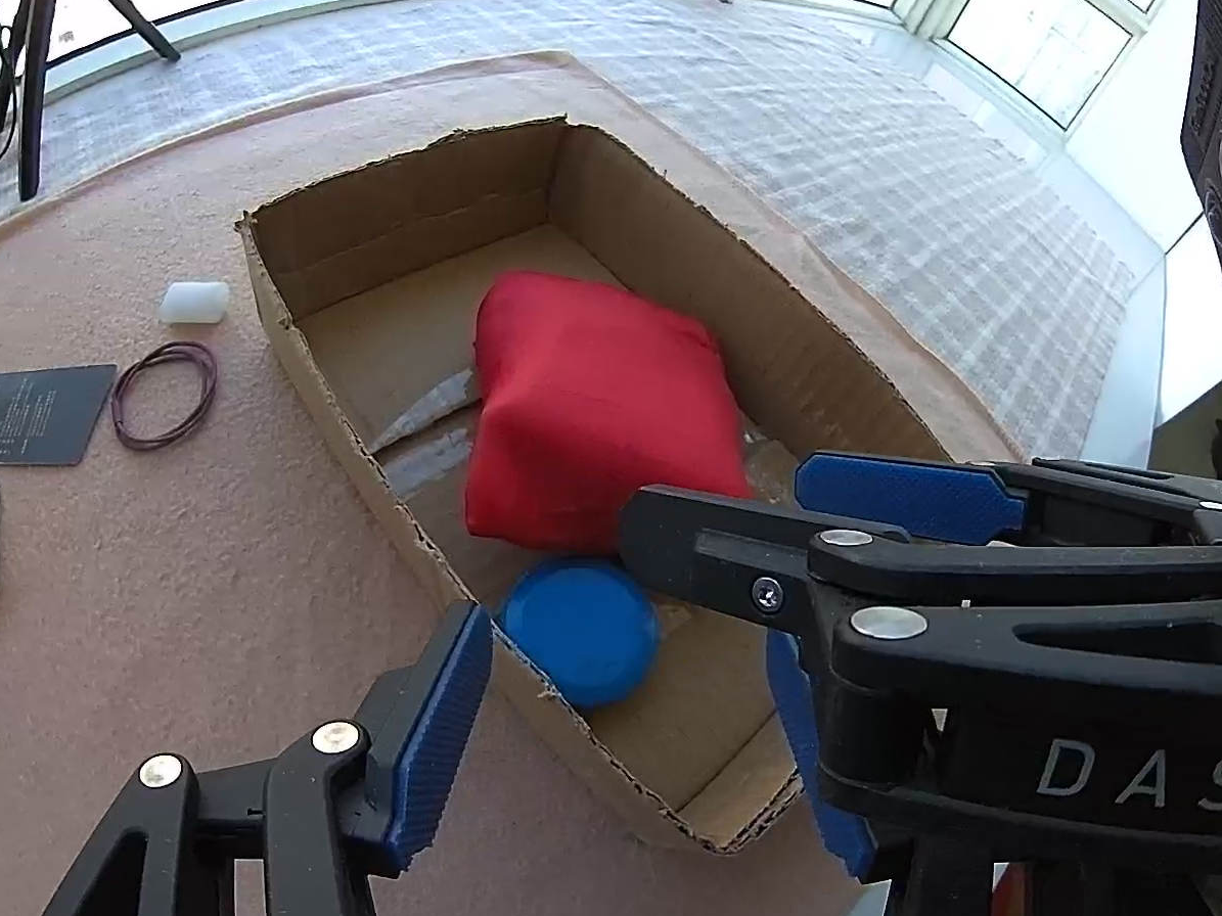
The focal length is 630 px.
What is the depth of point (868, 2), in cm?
101.0
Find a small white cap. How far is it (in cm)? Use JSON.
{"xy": [193, 301], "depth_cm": 22.2}
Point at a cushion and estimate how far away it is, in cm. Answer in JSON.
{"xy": [595, 406], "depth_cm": 19.5}
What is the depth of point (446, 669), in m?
0.09
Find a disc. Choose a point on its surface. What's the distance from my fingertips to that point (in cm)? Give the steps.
Where the fingertips would meet: at (627, 614), depth ~ 13.1 cm
Disc: at (576, 628), depth ~ 18.7 cm
Forward = object depth - fingertip depth = 18.7 - 13.1 = 5.6 cm
Right of the fingertips ~ -1.6 cm
Down from the fingertips ~ 1.9 cm
Total distance = sqrt(forward**2 + right**2 + down**2) = sqrt(5.6**2 + (-1.6)**2 + 1.9**2) = 6.1 cm
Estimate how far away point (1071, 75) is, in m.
0.95
